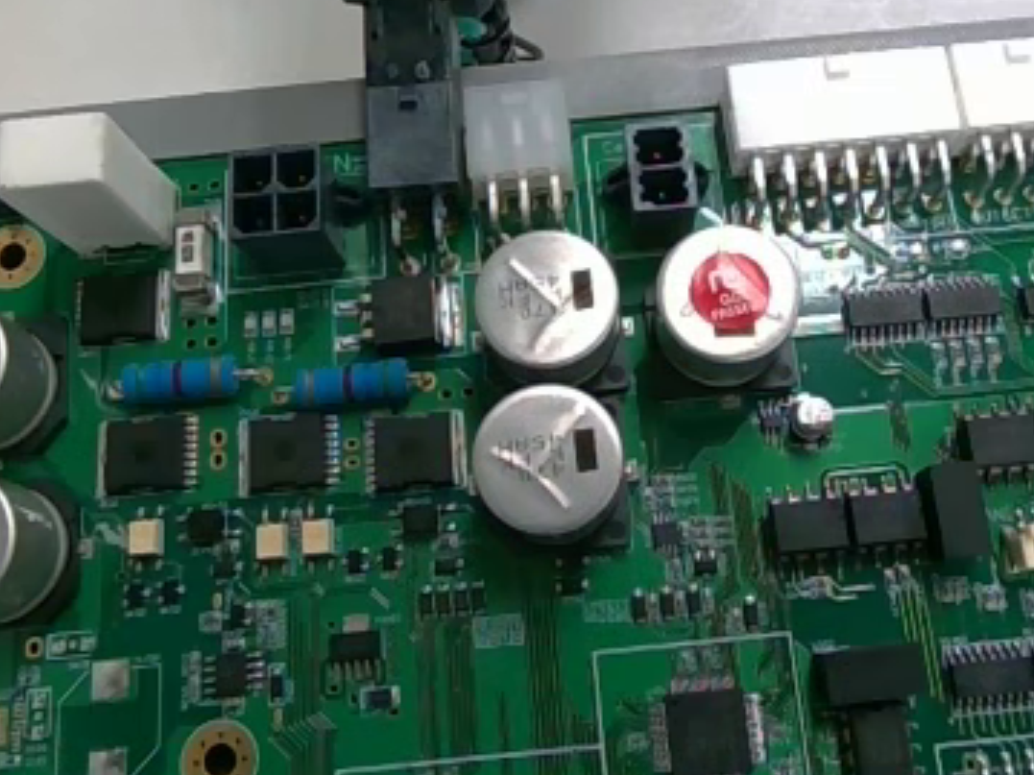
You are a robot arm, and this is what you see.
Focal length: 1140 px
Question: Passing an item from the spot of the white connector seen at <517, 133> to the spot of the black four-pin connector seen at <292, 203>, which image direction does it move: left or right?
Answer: Left

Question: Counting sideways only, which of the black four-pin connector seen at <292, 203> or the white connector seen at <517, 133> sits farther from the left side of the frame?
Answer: The white connector

